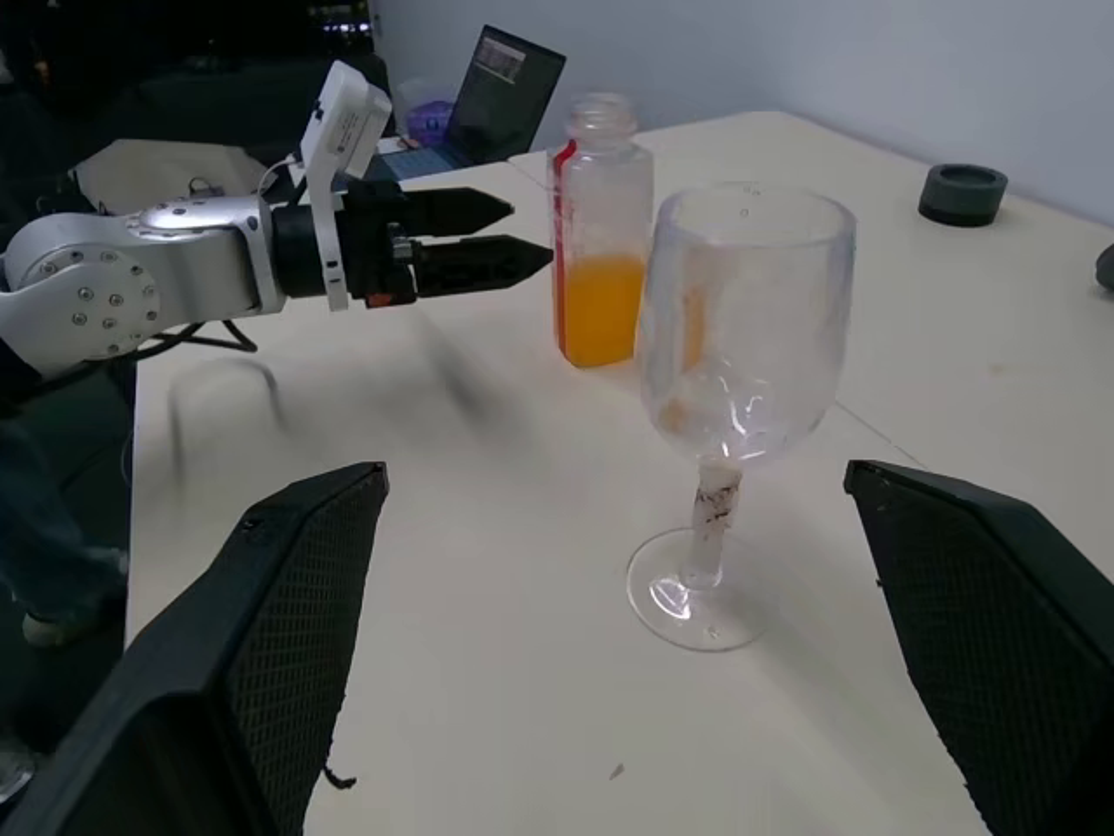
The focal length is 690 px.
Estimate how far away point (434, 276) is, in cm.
35.4
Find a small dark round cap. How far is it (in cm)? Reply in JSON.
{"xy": [961, 195], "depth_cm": 58.7}
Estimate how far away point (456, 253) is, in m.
0.353
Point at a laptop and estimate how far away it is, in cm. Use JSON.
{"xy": [512, 77], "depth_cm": 105.8}
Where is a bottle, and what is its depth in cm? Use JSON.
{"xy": [601, 175], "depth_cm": 36.4}
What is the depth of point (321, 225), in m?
0.336
